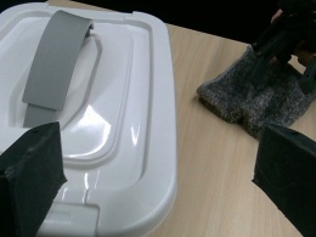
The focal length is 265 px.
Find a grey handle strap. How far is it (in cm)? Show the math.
Pixel: (55, 60)
Opposite edges: (32, 63), (70, 78)
Span in pixels = sqrt((70 - 32)**2 + (78 - 63)**2) = 41 px
True span ~ 2.5 cm
Depth = focal length * true span / span in pixels = 265 * 2.5 / 41 = 16.2 cm
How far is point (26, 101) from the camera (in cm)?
15.5
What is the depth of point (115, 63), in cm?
21.5
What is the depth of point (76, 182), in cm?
14.1
